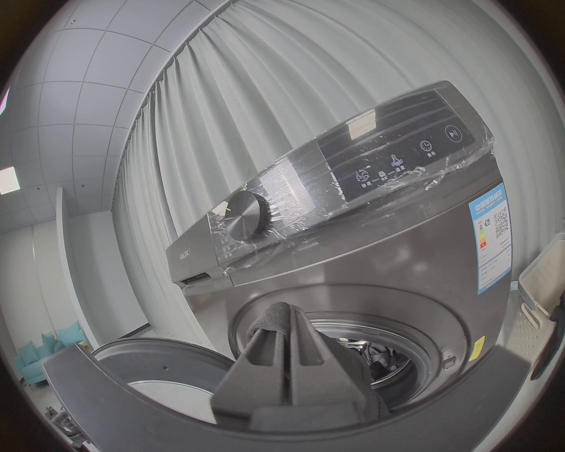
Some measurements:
<question>Give an estimate of the distance between the spot at pixel (420, 255) and the spot at pixel (304, 93). (Unit: inches) Round it.</question>
<answer>around 30in</answer>
<question>How far is the spot at pixel (315, 271) to the spot at pixel (157, 192) in inches? Round it.</question>
<answer>around 53in</answer>
<question>Depth to the spot at pixel (315, 271), please. (Unit: inches) Round it.</question>
<answer>around 6in</answer>
<question>How much distance lies between the spot at pixel (264, 282) and the spot at pixel (159, 313), point to point in inches? Round it.</question>
<answer>around 100in</answer>
<question>Is the spot at pixel (159, 313) more in the foreground than the spot at pixel (190, 252)?</question>
<answer>no</answer>
